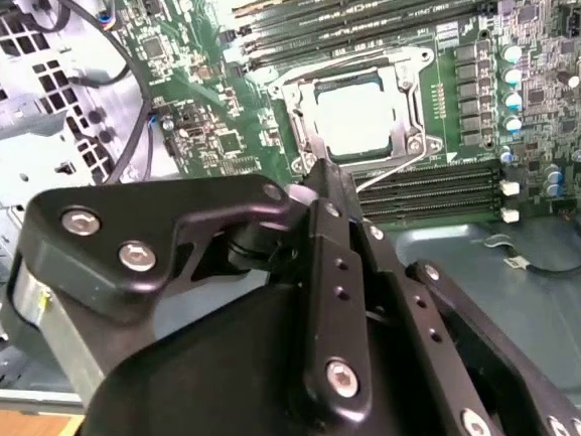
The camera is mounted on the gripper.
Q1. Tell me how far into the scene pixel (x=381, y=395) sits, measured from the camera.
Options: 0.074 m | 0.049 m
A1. 0.074 m

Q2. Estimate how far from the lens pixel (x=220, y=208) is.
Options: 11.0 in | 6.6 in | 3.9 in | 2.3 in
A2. 3.9 in

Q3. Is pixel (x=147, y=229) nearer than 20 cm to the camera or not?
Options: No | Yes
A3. Yes

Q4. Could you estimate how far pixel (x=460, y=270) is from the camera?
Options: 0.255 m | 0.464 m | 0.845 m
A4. 0.255 m

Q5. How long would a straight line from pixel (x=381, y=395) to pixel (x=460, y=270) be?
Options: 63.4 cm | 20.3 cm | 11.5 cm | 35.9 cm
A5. 20.3 cm

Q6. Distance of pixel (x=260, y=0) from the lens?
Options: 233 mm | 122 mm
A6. 233 mm

